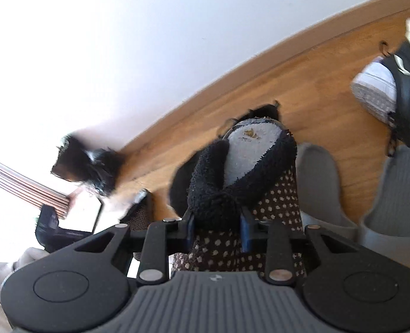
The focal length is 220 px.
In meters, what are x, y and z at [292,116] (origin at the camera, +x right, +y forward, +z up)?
(0.208, 0.489, 0.123)

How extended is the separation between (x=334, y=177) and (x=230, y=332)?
341 mm

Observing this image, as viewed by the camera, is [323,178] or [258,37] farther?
[258,37]

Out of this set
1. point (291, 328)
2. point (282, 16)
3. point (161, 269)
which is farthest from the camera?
point (282, 16)

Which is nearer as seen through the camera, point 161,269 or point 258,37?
point 161,269

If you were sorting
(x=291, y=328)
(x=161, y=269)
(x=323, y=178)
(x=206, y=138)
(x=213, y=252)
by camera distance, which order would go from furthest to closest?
(x=206, y=138) > (x=323, y=178) > (x=213, y=252) > (x=161, y=269) > (x=291, y=328)

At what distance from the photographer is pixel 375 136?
12.61 inches

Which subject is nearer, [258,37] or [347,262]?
[347,262]

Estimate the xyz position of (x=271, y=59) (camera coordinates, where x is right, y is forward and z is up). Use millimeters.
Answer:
(198, 592, 330)

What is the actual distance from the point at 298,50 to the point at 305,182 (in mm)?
460

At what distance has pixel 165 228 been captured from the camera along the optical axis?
97mm

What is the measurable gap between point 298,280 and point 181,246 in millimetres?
58

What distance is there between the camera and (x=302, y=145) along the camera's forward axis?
1.083ft

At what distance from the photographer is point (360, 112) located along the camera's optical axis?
0.359 m

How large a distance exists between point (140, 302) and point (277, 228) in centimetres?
6.7

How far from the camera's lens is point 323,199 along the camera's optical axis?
0.949 feet

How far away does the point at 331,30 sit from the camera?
450mm

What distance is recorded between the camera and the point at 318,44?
502mm

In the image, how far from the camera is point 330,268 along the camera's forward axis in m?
0.057

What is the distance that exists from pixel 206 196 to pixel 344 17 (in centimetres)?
62.9

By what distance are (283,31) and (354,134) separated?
37.0 centimetres

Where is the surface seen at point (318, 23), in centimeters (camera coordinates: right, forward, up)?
(30.6, 45.1, 40.2)

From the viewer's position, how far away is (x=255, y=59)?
0.609 m
